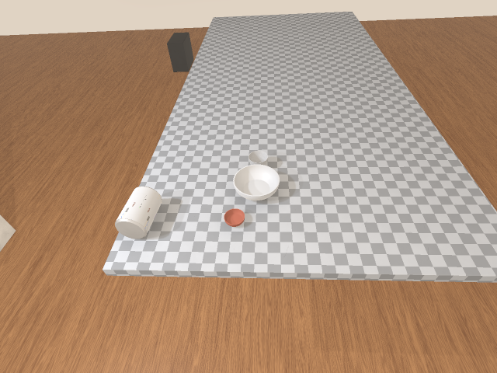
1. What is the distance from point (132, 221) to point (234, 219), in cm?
~23.4cm
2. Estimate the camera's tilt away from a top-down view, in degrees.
~45 deg
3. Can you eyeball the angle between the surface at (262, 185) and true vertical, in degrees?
~89 deg
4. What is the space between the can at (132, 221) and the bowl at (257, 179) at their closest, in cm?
~18.4cm
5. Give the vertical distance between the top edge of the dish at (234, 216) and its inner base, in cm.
~1.4cm
